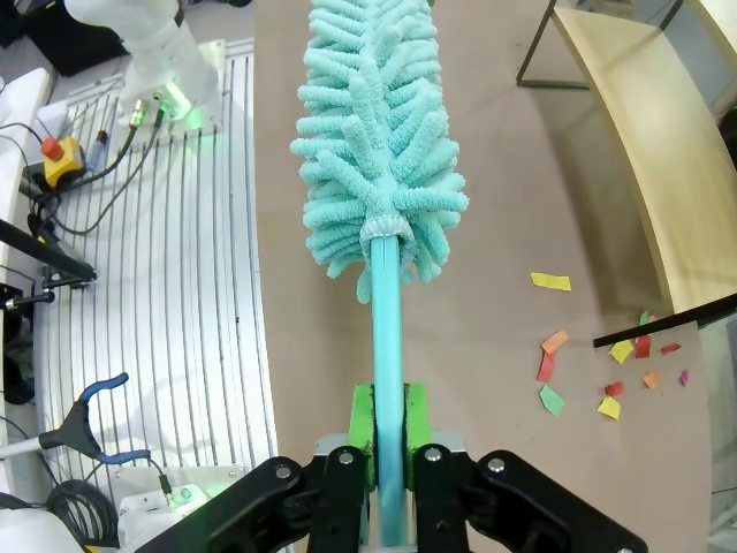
(1) What is the depth value of the spot at pixel (427, 485)?
A: 0.052 m B: 0.093 m
Solution: B
(2) Which lies at the greater depth: the spot at pixel (519, 370) or the spot at pixel (245, 432)?
A: the spot at pixel (245, 432) B: the spot at pixel (519, 370)
Solution: A
(3) Find the depth of the spot at pixel (276, 100).
A: 0.156 m B: 0.547 m C: 0.292 m
Solution: B
(4) In this picture, how far from the camera is the spot at pixel (358, 53)?
A: 0.042 m B: 0.063 m C: 0.143 m D: 0.095 m
Solution: C
(5) What is the distance between the camera and the spot at pixel (166, 167)?
A: 0.339 m B: 0.170 m C: 0.676 m D: 1.349 m
Solution: C
(6) So how far away from us is the spot at pixel (691, 365) in this picture?
A: 0.453 m B: 0.255 m C: 0.144 m
Solution: A
(7) Please compute the straight-line distance between the spot at pixel (358, 53) and the spot at pixel (427, 485).
A: 0.148 m B: 0.081 m
Solution: A
(8) What's the length of the vector from the spot at pixel (276, 100) to the spot at pixel (691, 365)?
A: 1.545 m B: 7.379 m C: 0.707 m D: 3.376 m
Solution: C
